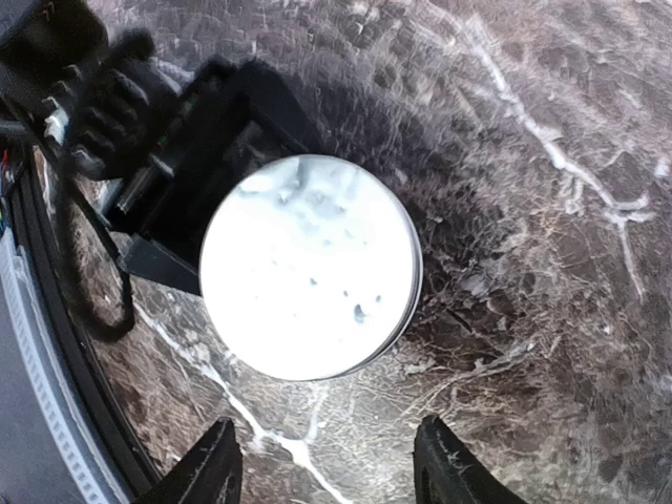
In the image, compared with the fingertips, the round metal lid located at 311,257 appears higher.
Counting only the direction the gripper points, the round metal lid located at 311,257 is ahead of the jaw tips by 5.0 centimetres.
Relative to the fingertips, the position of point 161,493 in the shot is lower.
